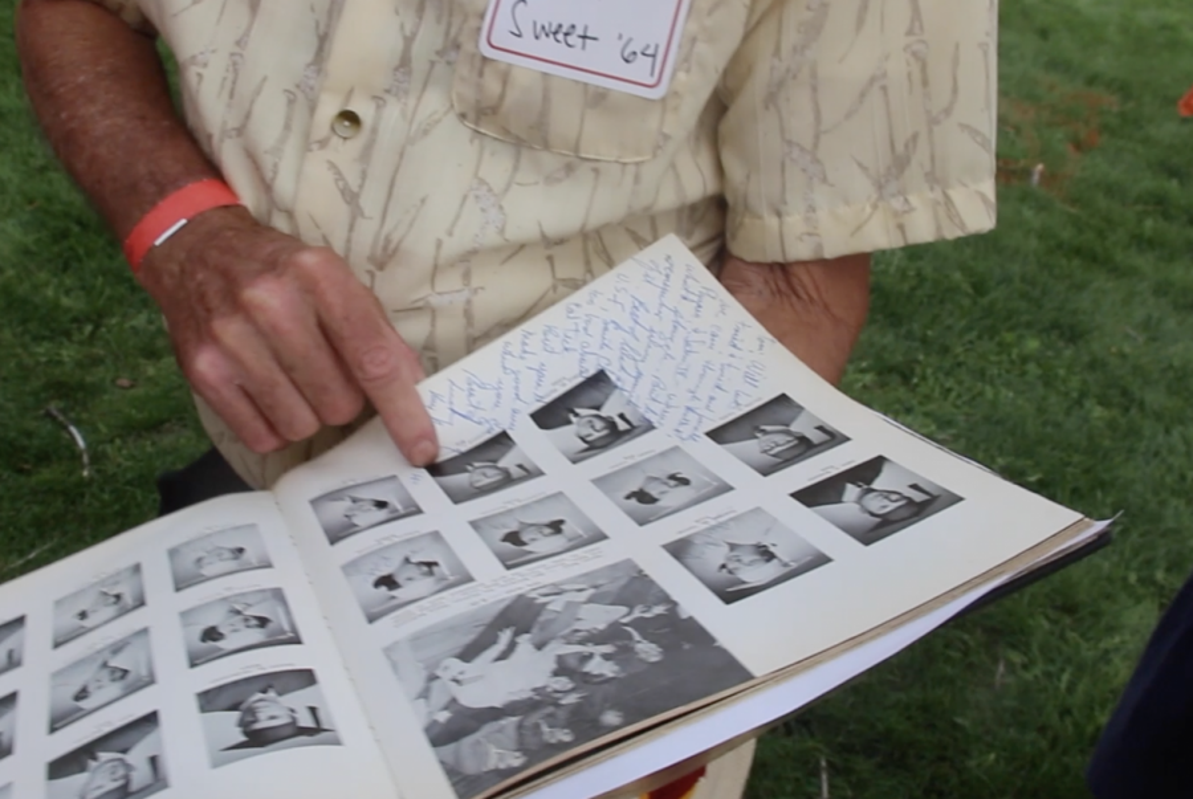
Operator: How far from the camera would you say the orange wristband near (175, 216) is?
Robot: 85.4 centimetres
